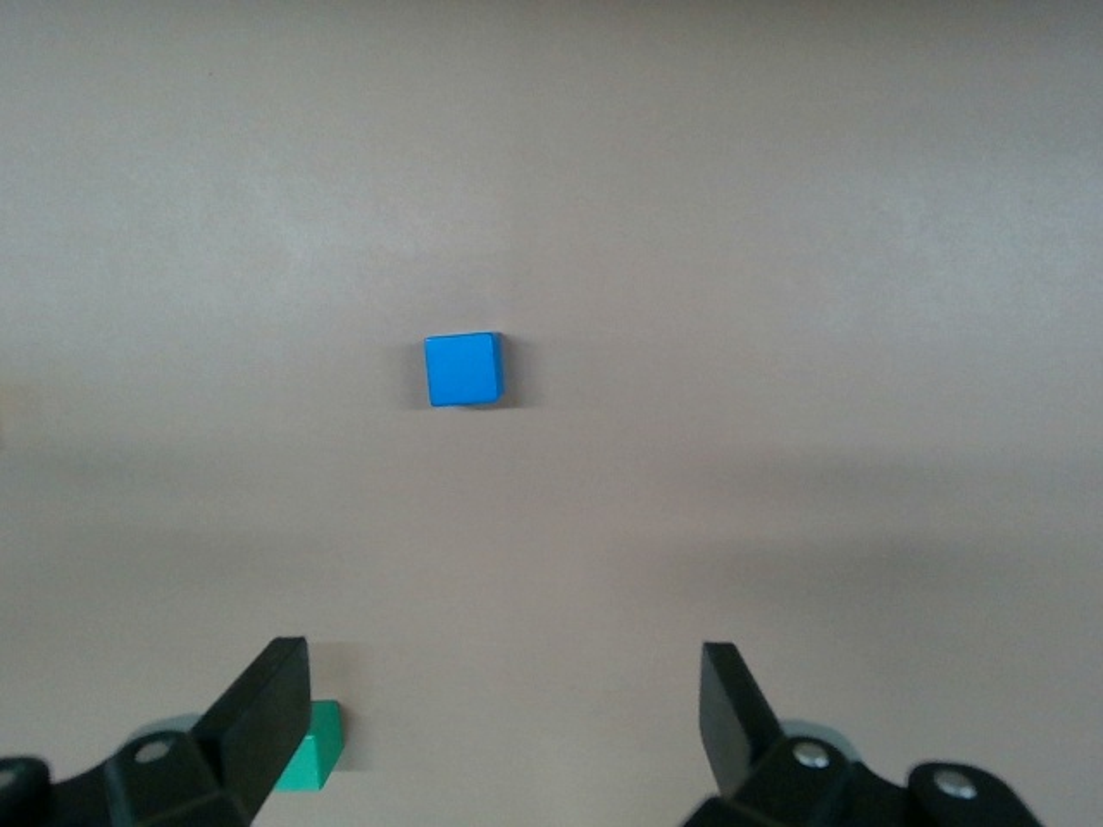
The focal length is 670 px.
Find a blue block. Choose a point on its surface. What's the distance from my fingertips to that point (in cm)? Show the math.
Where the fingertips would meet: pixel (511, 658), depth ≈ 16.4 cm
Blue block: pixel (466, 369), depth ≈ 47.7 cm
Forward = object depth - fingertip depth = 47.7 - 16.4 = 31.3 cm
Right of the fingertips ≈ -5.3 cm
Down from the fingertips ≈ -9.3 cm
Distance = sqrt(forward^2 + right^2 + down^2) = sqrt(31.3^2 + (-5.3)^2 + (-9.3)^2) = 33.1 cm
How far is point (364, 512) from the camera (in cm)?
54.5
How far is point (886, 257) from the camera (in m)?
0.50
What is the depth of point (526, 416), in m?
0.53
